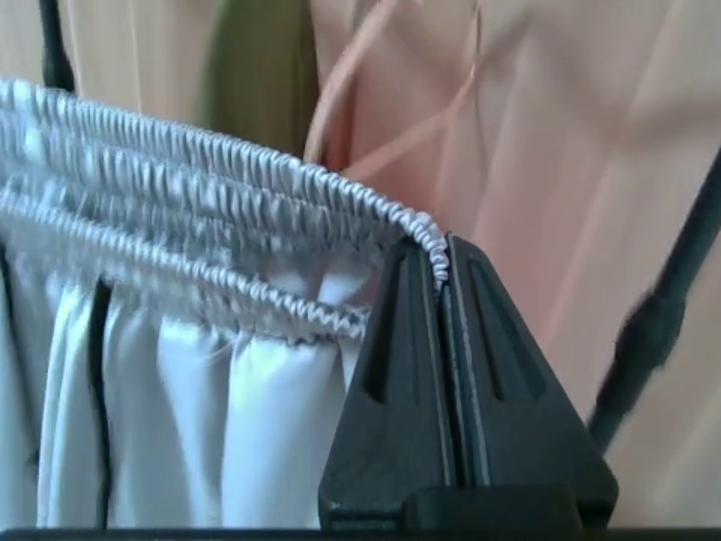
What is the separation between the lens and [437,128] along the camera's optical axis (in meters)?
0.516

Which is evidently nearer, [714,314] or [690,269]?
[690,269]

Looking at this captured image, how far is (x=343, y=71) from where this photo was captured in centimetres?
54.6

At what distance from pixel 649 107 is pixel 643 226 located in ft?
0.353

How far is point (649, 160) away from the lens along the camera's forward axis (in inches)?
16.33

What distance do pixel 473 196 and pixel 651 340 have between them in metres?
0.283

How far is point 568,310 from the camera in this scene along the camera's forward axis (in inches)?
20.17

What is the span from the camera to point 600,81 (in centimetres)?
41.5

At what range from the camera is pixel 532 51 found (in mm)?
437

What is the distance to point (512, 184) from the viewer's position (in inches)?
19.53

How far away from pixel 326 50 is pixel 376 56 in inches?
2.69

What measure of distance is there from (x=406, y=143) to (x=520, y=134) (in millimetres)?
129

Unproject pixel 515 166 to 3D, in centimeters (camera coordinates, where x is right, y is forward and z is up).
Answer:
(16.0, 48.8, 10.7)

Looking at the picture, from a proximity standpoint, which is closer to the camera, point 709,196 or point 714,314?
point 709,196

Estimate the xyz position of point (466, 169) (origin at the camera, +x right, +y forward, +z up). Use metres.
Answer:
(0.115, 0.519, 0.109)

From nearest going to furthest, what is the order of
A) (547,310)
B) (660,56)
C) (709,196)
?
(709,196), (660,56), (547,310)

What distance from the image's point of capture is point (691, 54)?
36.8 cm

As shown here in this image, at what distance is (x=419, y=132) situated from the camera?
530 mm

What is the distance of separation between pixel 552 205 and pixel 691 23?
7.41 inches

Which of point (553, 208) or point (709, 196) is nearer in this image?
point (709, 196)

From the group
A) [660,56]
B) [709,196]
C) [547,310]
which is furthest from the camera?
[547,310]

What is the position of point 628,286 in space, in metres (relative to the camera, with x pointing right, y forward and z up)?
(0.269, 0.467, -0.016)

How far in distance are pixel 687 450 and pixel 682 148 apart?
0.325 meters
